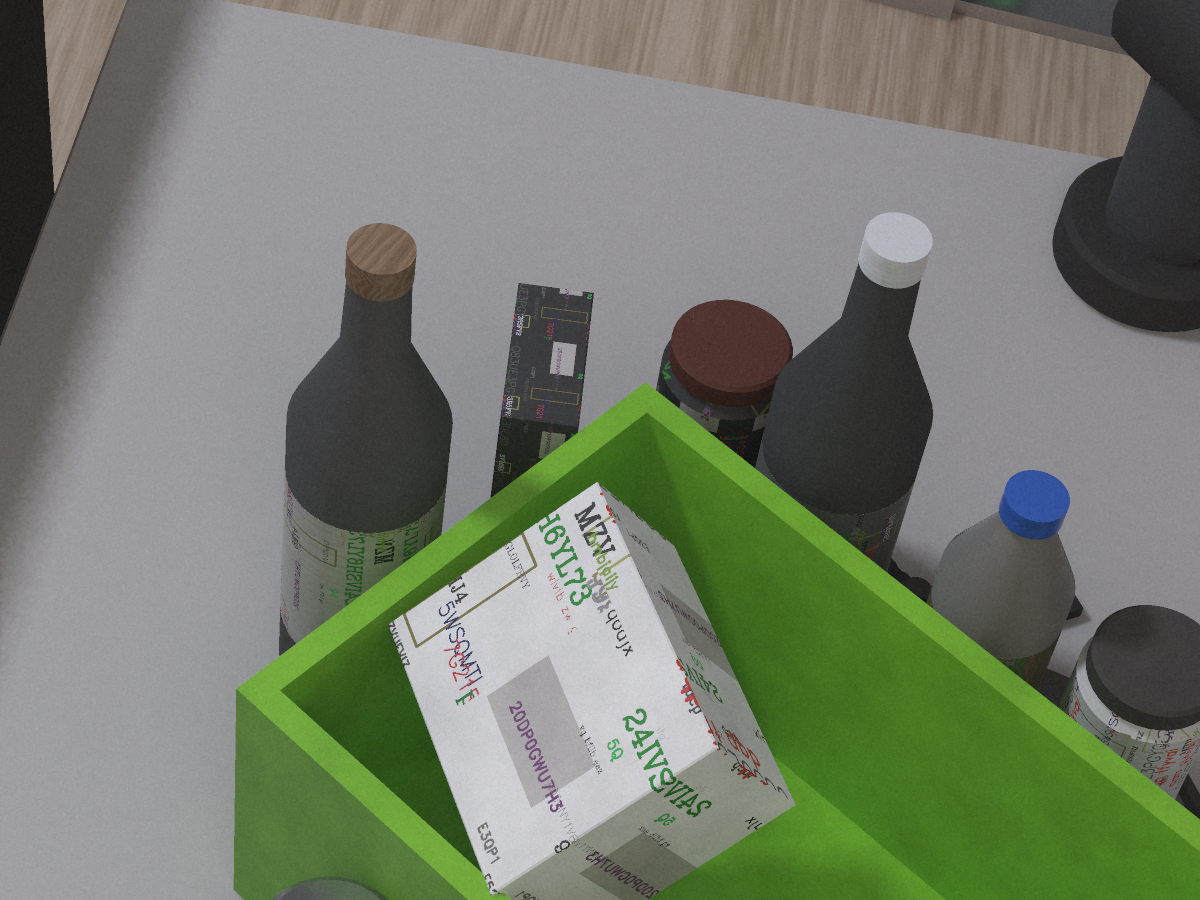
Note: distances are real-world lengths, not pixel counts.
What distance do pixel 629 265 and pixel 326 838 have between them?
50.1 centimetres

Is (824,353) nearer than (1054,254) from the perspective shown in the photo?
Yes

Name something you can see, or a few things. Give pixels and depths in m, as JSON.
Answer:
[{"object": "bottle", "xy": [362, 445], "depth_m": 1.280}]

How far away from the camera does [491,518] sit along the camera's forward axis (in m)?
1.30

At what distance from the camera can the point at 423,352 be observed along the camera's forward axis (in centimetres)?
158.7

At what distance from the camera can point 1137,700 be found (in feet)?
4.31

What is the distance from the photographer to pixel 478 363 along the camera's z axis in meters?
1.59

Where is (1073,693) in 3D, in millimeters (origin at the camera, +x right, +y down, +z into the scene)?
(222, 114, 1347)

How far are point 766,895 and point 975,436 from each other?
32.8 cm

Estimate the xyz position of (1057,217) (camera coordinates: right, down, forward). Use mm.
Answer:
(272, -138, 1706)

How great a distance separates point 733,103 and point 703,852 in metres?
0.65

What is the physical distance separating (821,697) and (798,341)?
0.30 m

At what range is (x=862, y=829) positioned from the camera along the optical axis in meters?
1.42

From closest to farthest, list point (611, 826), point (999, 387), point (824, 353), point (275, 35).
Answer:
point (611, 826)
point (824, 353)
point (999, 387)
point (275, 35)

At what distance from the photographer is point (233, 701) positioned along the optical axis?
1430 millimetres

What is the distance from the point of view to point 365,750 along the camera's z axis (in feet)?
4.41

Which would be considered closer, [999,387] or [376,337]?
[376,337]

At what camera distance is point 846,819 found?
1420mm
